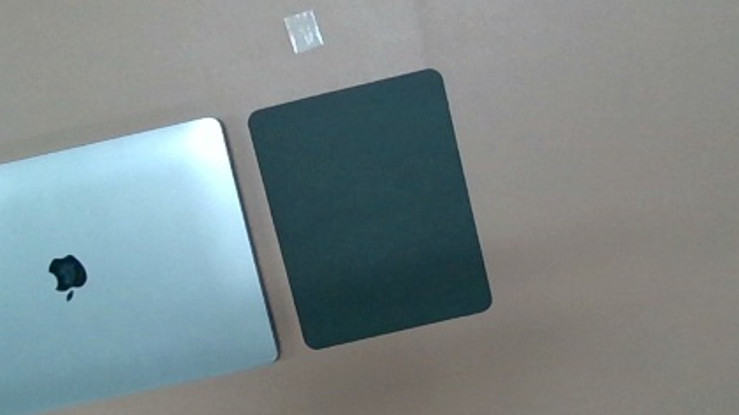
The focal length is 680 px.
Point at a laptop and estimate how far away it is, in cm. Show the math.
Location: (81, 275)
Edges: (44, 156), (99, 398)
Size in the image = √((99 - 44)² + (398 - 156)²) = 248 px
Physical size ≈ 21.0 cm
Depth = focal length × physical size / size in the image = 680 × 21.0 / 248 = 57.6 cm
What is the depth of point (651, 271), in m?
0.576
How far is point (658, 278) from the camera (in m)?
0.577
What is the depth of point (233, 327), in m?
0.573
